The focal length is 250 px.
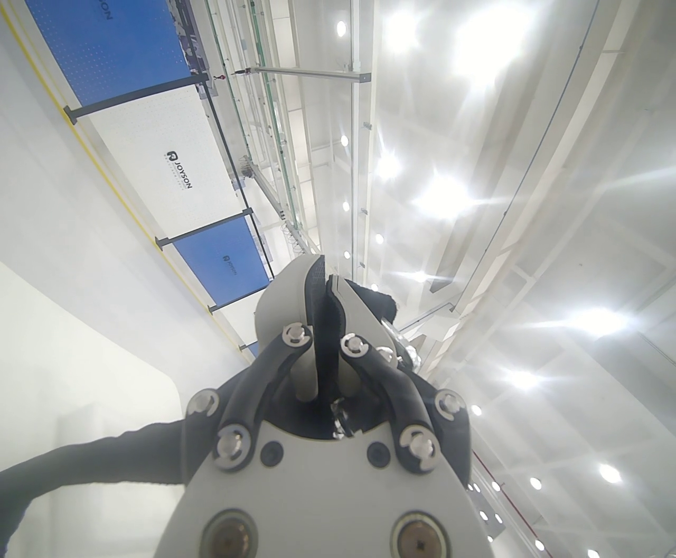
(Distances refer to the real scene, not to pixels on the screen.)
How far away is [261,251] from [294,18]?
4.33m

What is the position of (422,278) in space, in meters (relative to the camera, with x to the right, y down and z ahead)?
(1.990, -0.010, 5.328)

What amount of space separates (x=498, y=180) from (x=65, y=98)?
16.088 ft

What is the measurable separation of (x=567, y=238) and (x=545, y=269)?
0.56 metres

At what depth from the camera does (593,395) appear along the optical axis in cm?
350.8

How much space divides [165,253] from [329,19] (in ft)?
14.37

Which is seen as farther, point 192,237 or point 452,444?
point 192,237

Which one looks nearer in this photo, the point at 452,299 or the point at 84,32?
the point at 84,32

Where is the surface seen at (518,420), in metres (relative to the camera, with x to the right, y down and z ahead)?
(3.954, 2.948, 4.999)

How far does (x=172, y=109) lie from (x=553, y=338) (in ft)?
19.20

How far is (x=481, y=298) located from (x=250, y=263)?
419.2cm

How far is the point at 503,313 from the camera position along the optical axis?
4386 millimetres

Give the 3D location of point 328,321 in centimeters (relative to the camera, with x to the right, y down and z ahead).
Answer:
(0.0, 1.9, 11.5)

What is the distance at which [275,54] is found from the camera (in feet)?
15.62

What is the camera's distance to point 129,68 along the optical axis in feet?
6.58

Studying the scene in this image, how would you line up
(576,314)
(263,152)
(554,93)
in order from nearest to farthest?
1. (554,93)
2. (576,314)
3. (263,152)

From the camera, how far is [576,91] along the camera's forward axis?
7.457ft

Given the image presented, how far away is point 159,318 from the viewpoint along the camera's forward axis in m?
2.52

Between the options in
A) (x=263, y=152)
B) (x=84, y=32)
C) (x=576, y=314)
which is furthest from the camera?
(x=263, y=152)

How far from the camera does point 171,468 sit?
0.214ft

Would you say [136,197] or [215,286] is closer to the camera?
[136,197]

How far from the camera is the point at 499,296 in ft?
14.21

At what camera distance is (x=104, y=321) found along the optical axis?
66.80 inches
